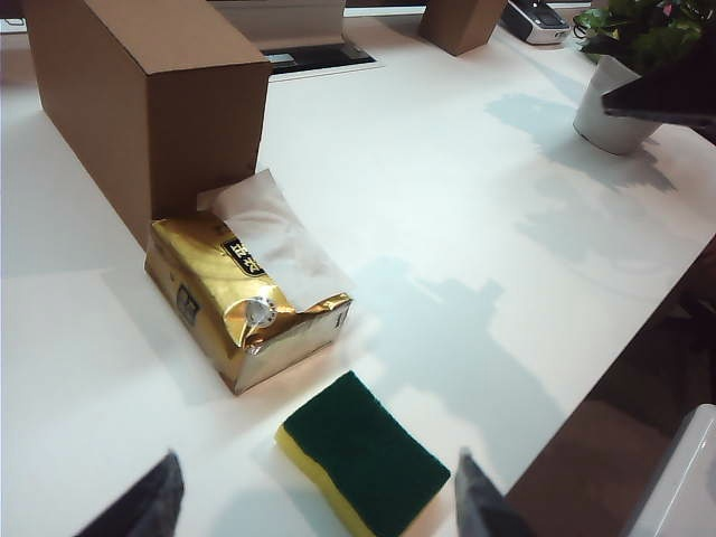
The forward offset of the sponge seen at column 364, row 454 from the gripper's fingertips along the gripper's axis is 17.3cm.
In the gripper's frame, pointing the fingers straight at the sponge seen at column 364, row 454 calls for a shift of 0.5cm to the right and 19.3cm down.
